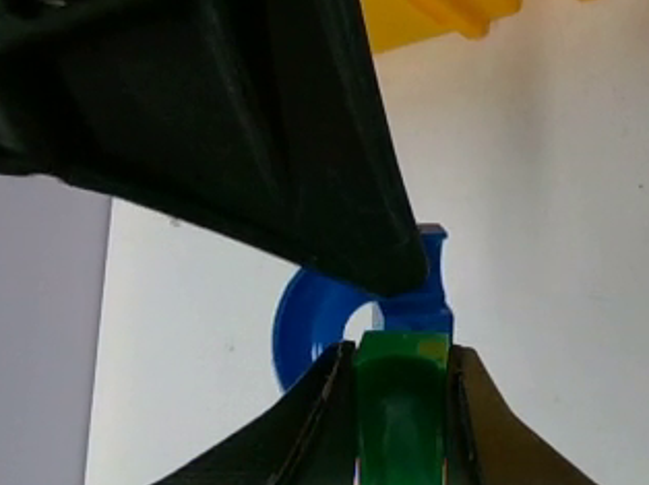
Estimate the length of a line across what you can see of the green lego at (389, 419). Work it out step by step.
Physical size ≈ 1.1 cm
Edge pixels: (358, 418), (442, 422)
Size in the image = √((442 − 358)² + (422 − 418)²) = 84 px
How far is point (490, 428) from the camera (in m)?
0.102
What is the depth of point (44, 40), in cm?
12.4
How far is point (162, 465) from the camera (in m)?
0.543
